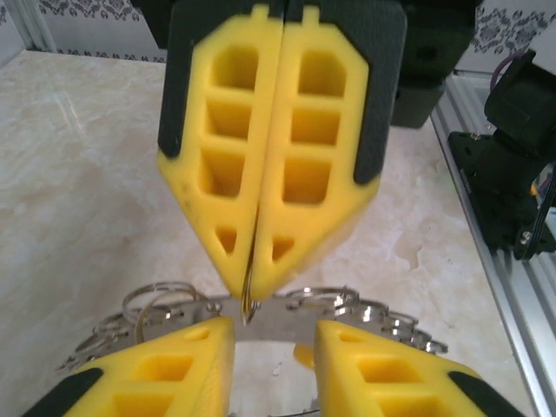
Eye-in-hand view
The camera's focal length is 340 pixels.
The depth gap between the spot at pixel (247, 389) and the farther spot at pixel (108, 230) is 0.095 metres.
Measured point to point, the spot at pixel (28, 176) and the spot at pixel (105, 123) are 0.124 metres apart.
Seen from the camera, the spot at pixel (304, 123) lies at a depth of 0.077 metres.
